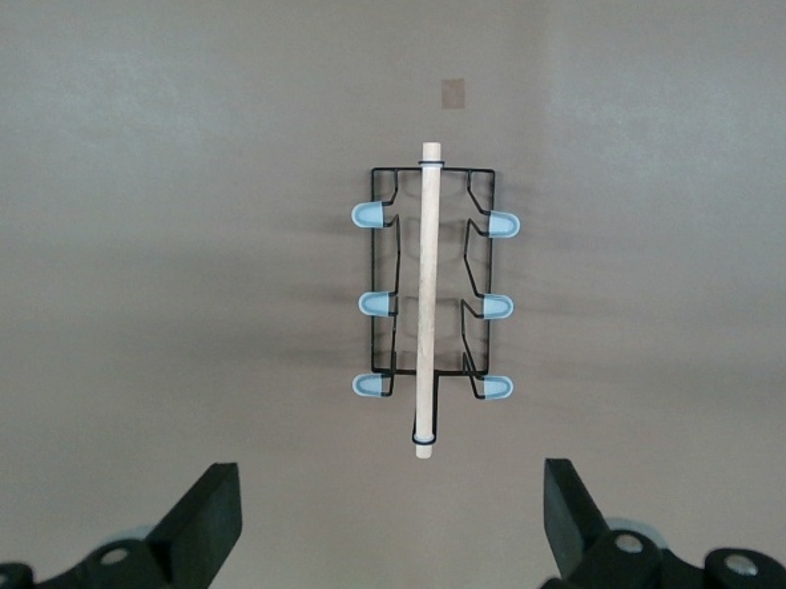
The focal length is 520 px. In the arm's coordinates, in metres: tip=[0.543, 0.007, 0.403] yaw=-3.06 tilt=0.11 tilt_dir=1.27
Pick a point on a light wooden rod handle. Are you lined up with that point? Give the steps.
Light wooden rod handle: pixel (426, 307)
Where the gripper would land: (426, 296)
Offset right in the picture ≈ 0.000 m
Offset up in the picture ≈ -0.009 m
Picture right, in the arm's axes = (cos(yaw), sin(yaw)) = (cos(-3.06), sin(-3.06)) = (-0.997, -0.082)
Picture up, in the arm's axes = (-sin(yaw), cos(yaw)) = (0.082, -0.997)
Move = offset right * picture right + offset up * picture up = 0.000 * (-0.997, -0.082) + (-0.009) * (0.082, -0.997) = (-0.001, 0.009) m
Goal = tip + move = (0.543, 0.007) + (-0.001, 0.009) = (0.542, 0.016) m
Distance to move = sqrt((-0.001)^2 + 0.009^2) = 0.009 m
Lined up (within 0.02 m)? 0.009 < 0.02, so yes
